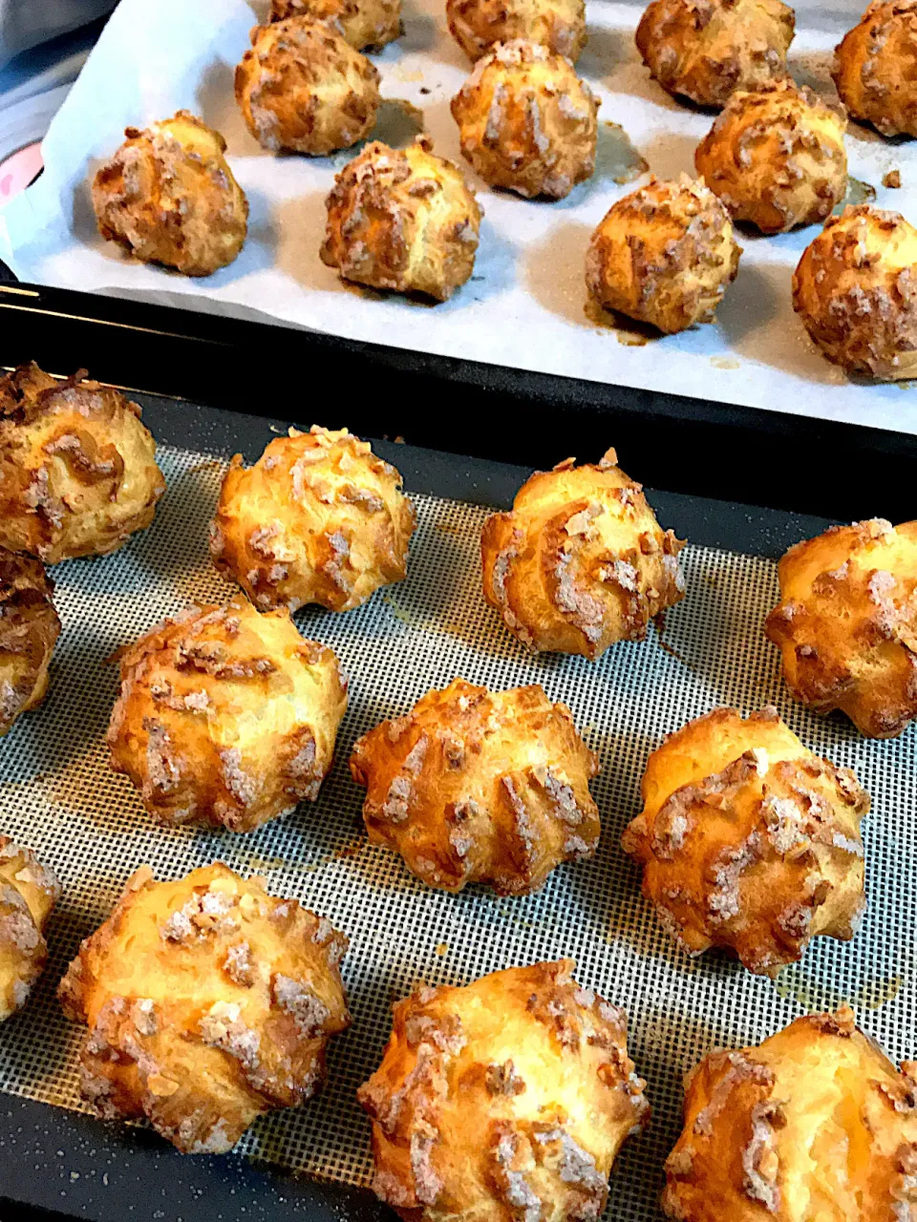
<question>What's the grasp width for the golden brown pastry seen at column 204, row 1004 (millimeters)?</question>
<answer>53 mm</answer>
